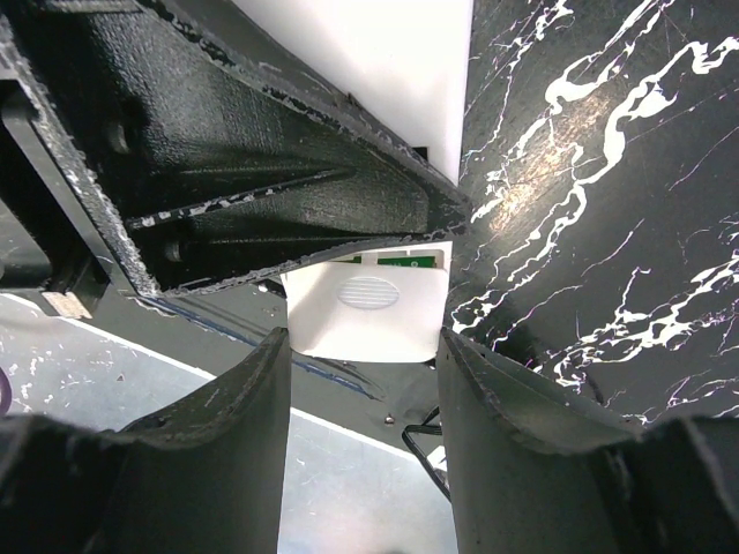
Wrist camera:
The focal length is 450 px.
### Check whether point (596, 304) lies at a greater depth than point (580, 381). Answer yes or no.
no

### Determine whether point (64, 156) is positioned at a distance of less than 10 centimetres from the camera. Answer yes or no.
yes

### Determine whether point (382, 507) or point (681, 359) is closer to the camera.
Pretty sure it's point (681, 359).

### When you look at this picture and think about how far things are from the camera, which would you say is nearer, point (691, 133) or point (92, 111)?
Point (92, 111) is the nearer one.

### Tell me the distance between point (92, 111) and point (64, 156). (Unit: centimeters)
~1 centimetre

